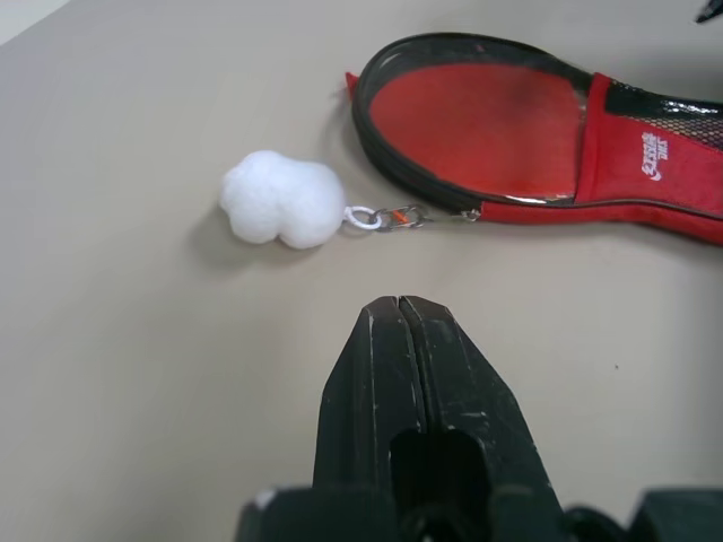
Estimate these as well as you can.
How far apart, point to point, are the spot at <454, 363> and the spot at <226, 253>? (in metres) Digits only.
0.189
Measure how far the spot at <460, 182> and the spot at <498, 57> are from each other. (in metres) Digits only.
0.148
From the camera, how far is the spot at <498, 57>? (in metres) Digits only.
0.332
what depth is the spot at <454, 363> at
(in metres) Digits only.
0.070
